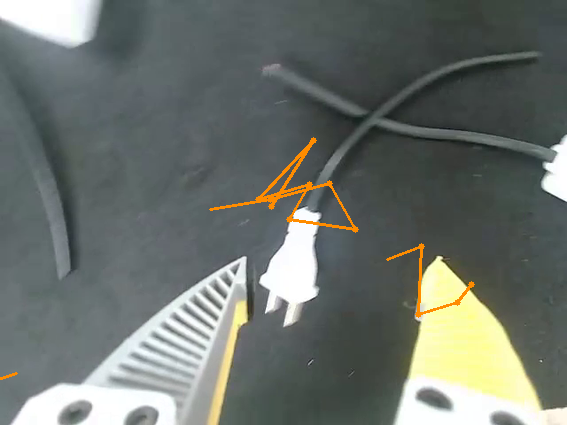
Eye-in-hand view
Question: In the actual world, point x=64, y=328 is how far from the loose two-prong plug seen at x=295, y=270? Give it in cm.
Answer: approximately 11.5 centimetres

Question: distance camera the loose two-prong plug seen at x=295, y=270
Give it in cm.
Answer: approximately 18.7 centimetres

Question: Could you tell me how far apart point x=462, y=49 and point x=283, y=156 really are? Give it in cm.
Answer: approximately 8.9 centimetres

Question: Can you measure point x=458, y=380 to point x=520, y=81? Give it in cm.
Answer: approximately 15.3 centimetres

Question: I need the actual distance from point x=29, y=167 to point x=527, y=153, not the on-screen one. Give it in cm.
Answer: approximately 22.3 centimetres

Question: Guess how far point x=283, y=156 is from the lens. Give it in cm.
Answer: approximately 18.1 centimetres

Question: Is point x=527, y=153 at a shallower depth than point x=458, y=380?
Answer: no

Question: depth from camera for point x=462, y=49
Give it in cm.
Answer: approximately 17.4 centimetres

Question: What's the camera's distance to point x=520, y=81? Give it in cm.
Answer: approximately 17.8 centimetres

